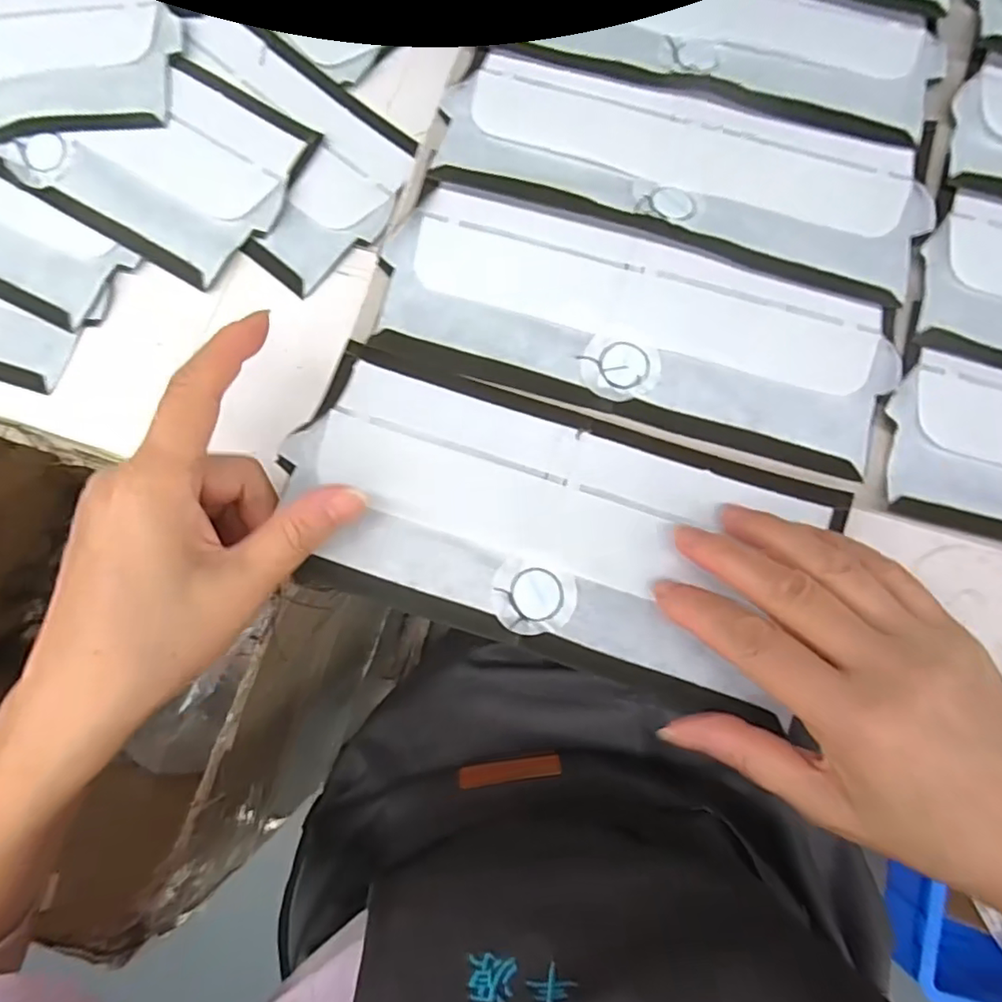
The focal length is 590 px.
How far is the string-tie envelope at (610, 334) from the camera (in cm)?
27.8
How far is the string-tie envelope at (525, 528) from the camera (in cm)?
25.8
